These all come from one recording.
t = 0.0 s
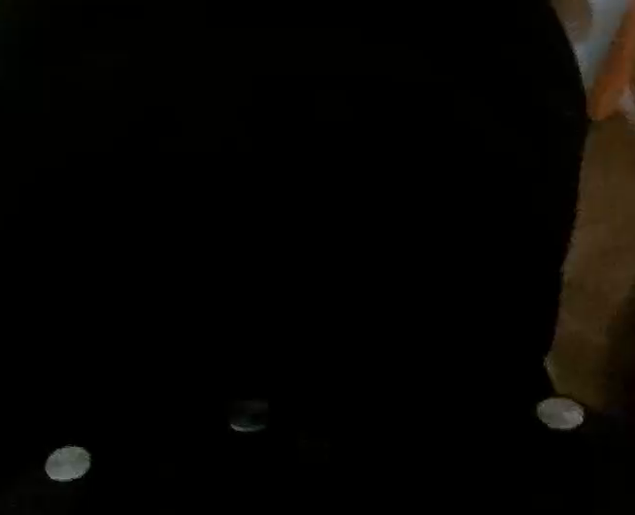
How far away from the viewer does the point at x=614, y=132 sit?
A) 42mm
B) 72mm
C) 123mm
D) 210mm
C)
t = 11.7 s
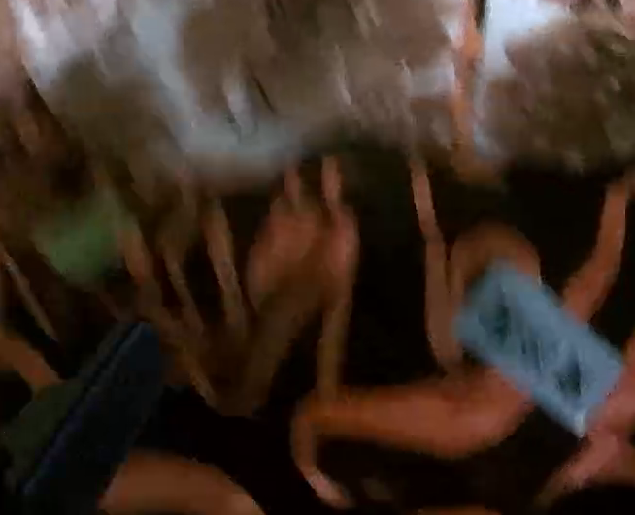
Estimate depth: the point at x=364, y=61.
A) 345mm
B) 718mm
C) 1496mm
A)
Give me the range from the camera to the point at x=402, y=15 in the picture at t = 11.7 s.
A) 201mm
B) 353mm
B)
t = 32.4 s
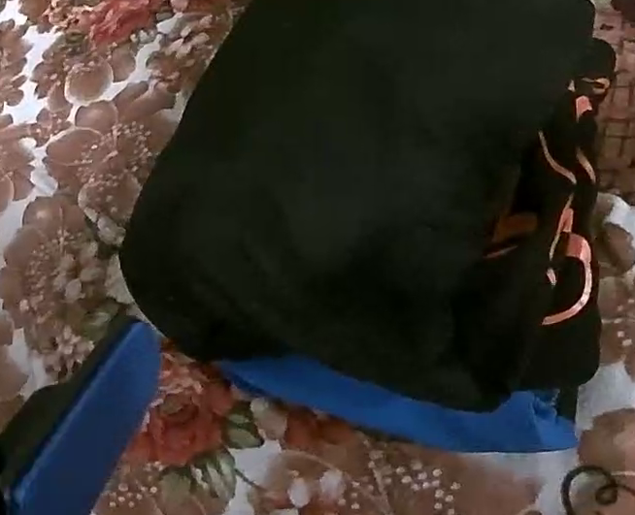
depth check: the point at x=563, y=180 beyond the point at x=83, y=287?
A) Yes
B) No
B)
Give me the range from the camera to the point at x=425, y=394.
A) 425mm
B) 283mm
B)
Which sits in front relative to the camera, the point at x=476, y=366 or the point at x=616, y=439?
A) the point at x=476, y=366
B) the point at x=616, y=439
A)
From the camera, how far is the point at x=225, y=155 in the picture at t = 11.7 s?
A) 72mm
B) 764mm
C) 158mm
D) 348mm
D)
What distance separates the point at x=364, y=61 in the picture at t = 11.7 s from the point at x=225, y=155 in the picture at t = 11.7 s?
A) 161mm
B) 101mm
B)
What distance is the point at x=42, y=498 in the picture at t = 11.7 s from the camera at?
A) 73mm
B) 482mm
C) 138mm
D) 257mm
A)
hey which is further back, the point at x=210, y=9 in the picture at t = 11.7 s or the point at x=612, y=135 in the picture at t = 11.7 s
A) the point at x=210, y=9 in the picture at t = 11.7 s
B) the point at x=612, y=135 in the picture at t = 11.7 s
A)
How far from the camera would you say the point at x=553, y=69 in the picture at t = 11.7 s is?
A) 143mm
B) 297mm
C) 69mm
B)
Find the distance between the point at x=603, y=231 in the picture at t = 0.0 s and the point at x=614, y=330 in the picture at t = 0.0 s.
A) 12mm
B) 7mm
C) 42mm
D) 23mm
D)
